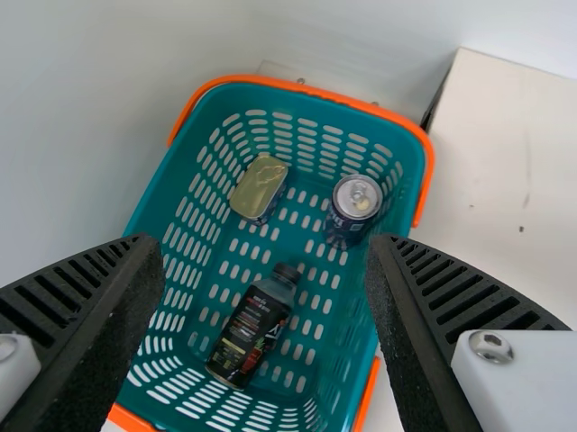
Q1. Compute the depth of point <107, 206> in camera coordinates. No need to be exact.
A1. 44 centimetres.

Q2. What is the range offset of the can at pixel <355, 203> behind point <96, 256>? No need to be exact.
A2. 29 centimetres.

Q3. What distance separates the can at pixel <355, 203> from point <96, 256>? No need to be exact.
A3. 32 centimetres.

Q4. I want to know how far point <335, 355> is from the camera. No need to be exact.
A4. 40 centimetres.

